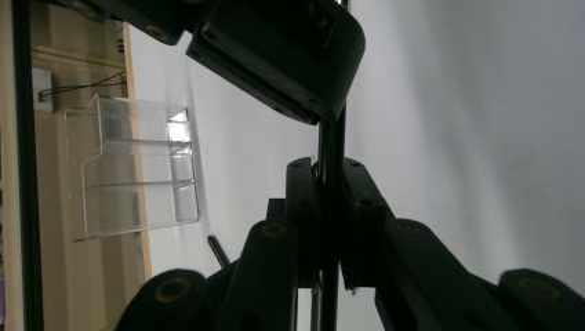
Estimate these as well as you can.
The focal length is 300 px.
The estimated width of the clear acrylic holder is 116 mm.
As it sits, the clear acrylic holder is 101 mm tall.
